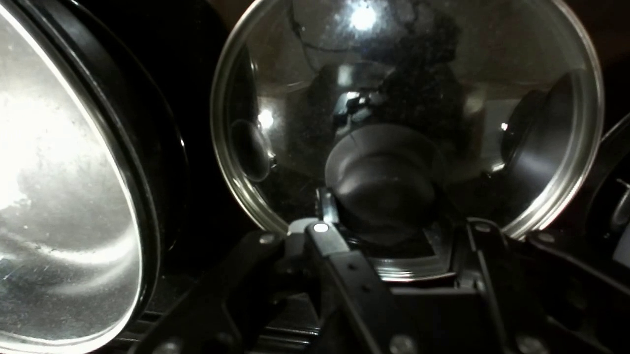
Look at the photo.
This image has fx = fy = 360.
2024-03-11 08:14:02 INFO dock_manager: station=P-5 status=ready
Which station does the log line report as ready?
The log line reports station P-5 as ready.

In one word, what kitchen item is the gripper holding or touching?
Lid

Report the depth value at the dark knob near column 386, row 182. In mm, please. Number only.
146

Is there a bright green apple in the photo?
No, there isn't.

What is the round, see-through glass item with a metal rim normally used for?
It is normally used to cover a pot or pan while cooking.

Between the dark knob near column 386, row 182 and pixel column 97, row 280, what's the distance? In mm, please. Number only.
229

